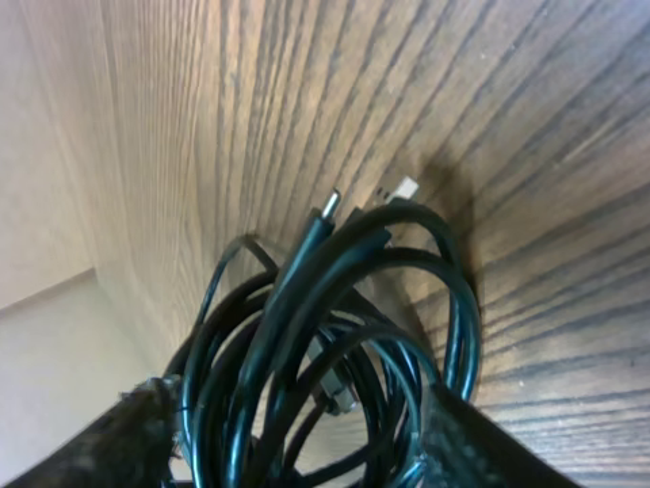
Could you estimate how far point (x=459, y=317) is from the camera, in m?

0.130

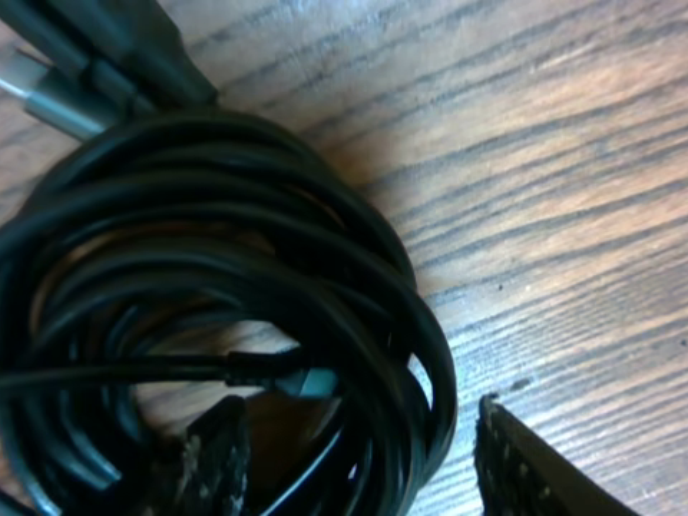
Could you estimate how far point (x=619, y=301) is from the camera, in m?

0.115

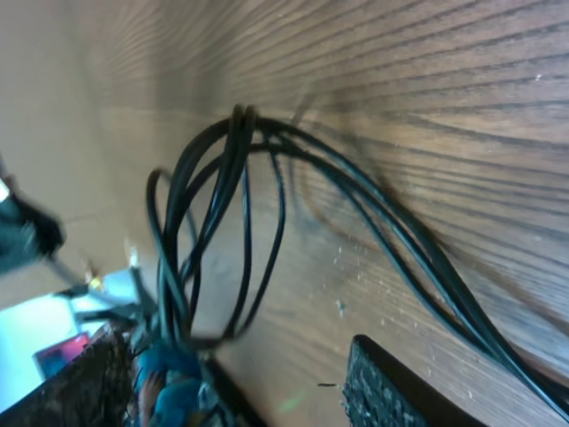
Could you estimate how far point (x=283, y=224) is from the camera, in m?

0.288

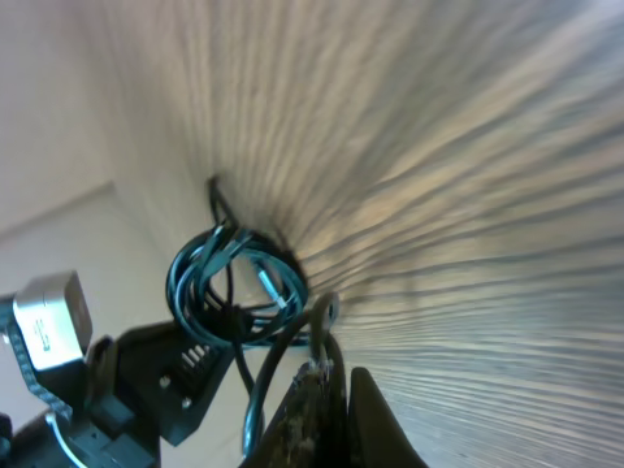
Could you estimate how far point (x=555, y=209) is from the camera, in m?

0.094

